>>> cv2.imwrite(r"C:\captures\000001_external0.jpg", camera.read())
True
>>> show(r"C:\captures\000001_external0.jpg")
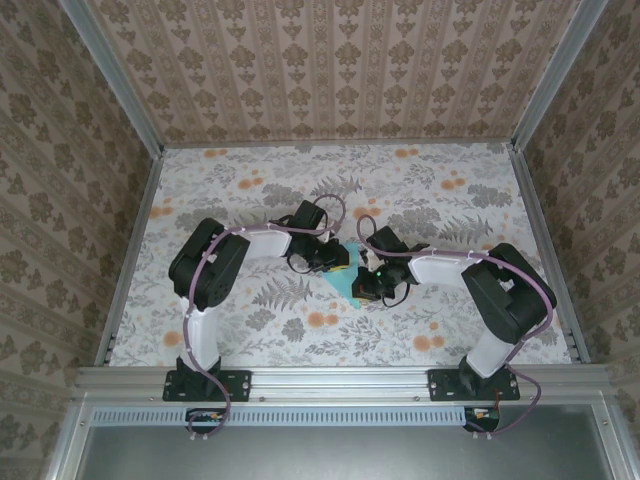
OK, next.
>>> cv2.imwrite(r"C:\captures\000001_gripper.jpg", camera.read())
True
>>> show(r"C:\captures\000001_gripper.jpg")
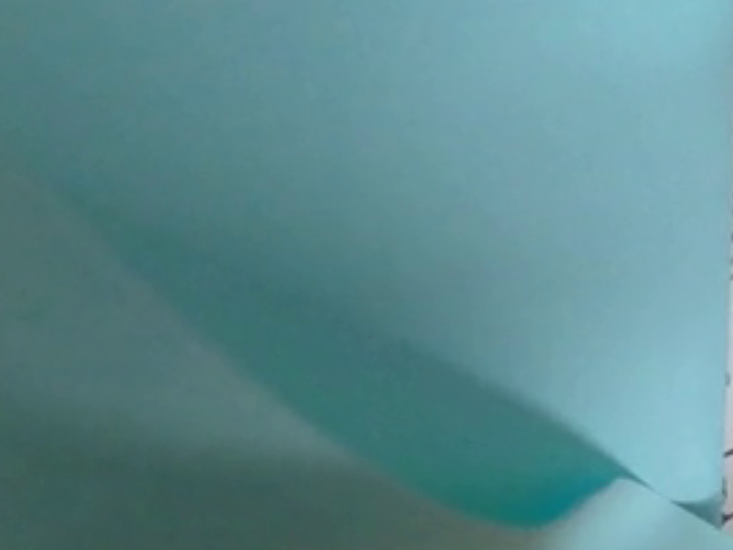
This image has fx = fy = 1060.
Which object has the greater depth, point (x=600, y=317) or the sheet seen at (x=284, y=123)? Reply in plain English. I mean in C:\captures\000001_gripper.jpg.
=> I think point (x=600, y=317).
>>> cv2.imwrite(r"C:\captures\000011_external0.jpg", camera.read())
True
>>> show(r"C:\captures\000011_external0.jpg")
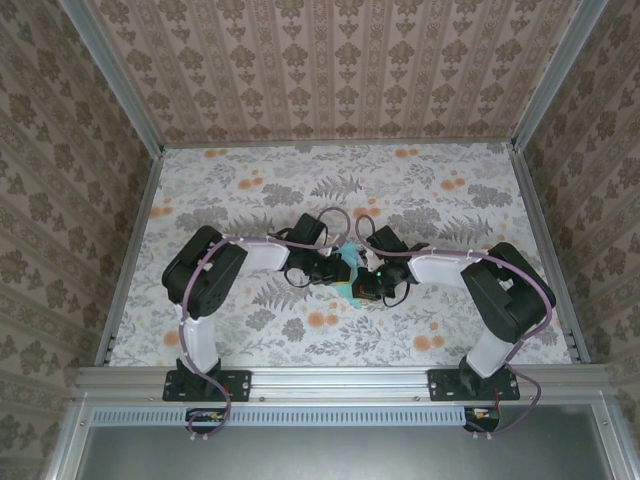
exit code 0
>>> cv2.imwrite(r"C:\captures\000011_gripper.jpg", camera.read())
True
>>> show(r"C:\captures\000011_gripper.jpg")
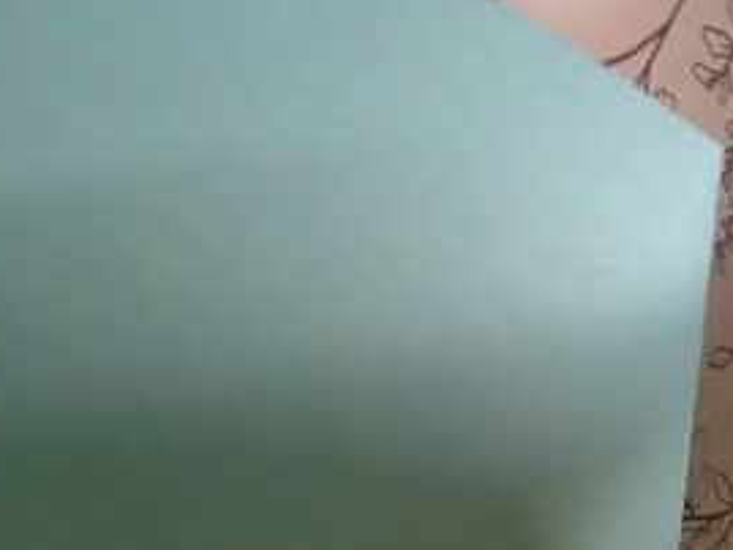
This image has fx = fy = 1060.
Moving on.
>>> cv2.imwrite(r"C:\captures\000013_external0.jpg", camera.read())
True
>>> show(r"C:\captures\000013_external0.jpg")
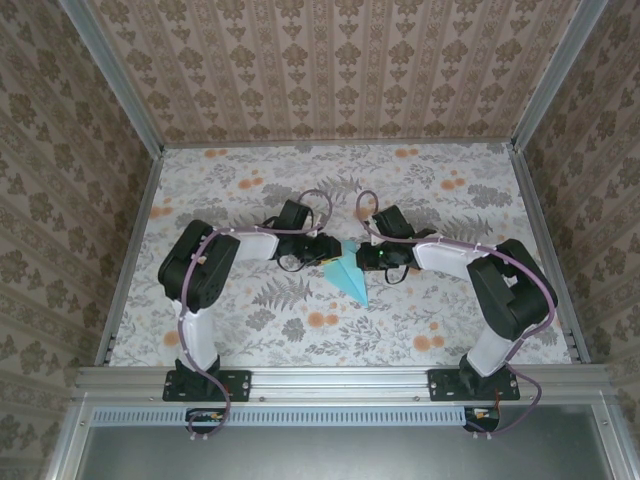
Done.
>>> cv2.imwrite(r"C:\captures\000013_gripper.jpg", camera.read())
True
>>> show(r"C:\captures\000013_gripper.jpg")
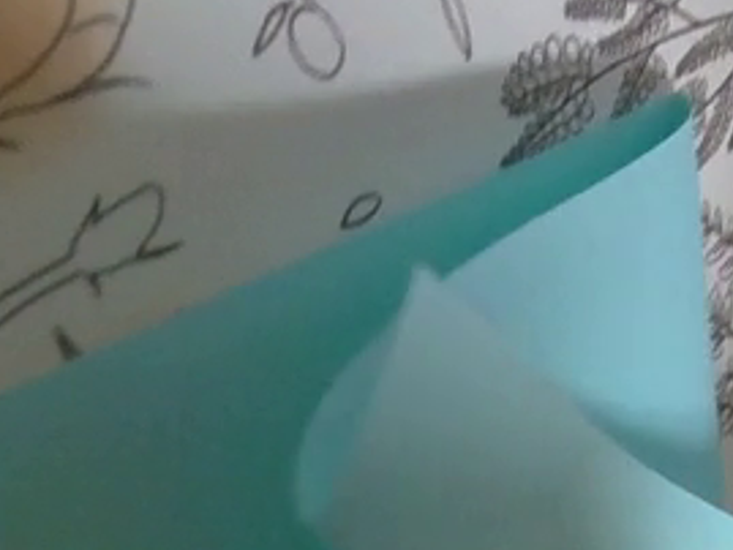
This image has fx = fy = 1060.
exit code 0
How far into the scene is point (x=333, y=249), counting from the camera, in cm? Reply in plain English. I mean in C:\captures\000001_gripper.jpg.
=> Approximately 6.9 cm.
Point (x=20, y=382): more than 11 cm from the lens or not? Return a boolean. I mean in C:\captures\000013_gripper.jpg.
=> false
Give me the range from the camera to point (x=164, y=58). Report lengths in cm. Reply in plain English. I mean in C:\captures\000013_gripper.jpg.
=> Roughly 7.6 cm from the viewpoint.
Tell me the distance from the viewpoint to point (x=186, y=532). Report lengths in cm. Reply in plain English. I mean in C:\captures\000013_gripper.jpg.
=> 7.6 cm or so.
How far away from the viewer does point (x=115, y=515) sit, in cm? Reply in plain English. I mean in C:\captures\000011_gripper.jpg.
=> Point (x=115, y=515) sits about 6.4 cm away.
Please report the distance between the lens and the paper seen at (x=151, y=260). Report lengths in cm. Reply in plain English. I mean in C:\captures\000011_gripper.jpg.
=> 6.2 cm, roughly.
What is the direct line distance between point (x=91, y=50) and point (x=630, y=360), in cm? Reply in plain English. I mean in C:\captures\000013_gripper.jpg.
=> 6.0 cm or so.
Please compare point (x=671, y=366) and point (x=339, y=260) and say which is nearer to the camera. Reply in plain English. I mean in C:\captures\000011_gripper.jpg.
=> Going with point (x=339, y=260).
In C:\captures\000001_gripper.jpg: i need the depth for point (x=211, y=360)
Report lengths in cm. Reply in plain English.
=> That's 6.6 cm.
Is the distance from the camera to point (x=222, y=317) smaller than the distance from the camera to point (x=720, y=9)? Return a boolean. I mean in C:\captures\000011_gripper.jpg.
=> true
